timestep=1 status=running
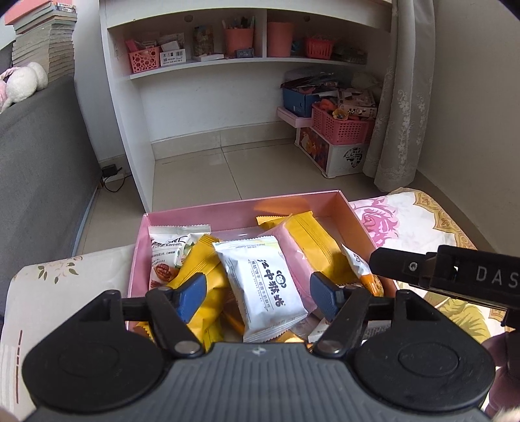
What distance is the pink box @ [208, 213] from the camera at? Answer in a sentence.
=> It's about 11.1 inches away.
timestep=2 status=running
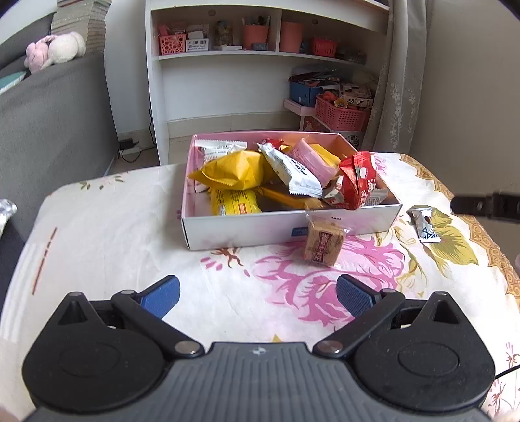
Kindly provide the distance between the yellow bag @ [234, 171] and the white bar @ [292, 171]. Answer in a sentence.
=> It comes to 2.4 inches.
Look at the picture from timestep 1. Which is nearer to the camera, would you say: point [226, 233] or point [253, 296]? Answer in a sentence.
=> I'd say point [253, 296].
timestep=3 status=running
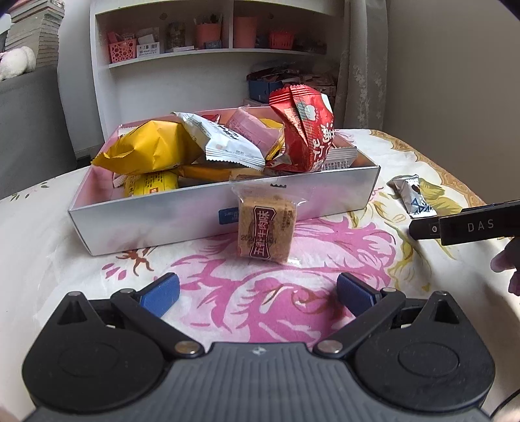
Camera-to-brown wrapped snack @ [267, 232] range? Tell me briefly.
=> Approximately 5.9 inches.
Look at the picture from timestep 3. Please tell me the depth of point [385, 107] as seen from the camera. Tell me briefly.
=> Looks like 32.0 inches.
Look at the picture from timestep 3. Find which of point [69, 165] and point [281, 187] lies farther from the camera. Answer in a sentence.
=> Point [69, 165] is further away.
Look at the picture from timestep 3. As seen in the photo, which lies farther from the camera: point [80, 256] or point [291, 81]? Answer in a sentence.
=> Point [291, 81] is further away.
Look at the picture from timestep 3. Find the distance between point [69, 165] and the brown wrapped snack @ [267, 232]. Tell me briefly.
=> Estimated: 39.5 inches.
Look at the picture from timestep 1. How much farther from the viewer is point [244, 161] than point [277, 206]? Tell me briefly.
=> Roughly 28.6 inches.
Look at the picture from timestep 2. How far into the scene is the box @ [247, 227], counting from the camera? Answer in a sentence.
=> It's 9.2 inches away.
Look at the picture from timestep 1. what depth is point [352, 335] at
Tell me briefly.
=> Roughly 2.5 inches.
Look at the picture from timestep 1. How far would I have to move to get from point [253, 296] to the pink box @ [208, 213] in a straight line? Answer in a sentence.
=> It's about 5.6 inches.
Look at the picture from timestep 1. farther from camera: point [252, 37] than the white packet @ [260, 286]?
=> yes
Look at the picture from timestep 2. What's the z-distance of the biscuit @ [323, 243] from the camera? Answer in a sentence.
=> Its depth is about 8.8 inches.
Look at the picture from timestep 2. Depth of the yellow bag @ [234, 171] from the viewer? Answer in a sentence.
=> It's 9.1 inches away.
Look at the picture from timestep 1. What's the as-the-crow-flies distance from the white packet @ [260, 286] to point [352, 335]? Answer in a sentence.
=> It comes to 4.6 inches.
